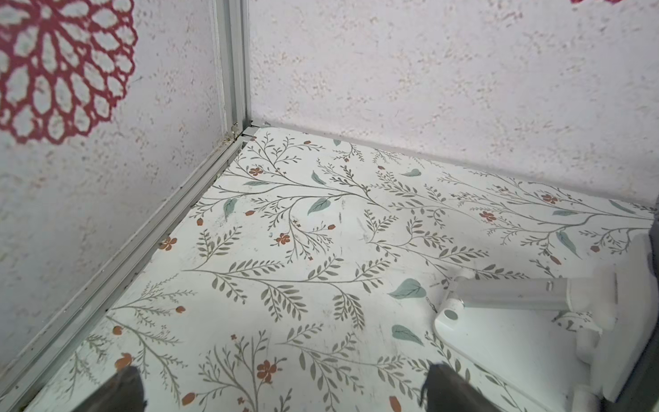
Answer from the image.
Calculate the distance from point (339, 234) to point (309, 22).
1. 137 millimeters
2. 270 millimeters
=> 2.
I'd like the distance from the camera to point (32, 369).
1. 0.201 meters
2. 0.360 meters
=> 1.
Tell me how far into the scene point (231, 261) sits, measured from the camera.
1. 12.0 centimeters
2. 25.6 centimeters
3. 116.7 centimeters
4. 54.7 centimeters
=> 2.
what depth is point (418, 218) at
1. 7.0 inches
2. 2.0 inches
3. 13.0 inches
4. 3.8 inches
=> 3.
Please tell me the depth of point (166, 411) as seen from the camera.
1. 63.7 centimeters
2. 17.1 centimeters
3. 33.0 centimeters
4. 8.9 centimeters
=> 2.
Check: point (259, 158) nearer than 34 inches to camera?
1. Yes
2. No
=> 1.
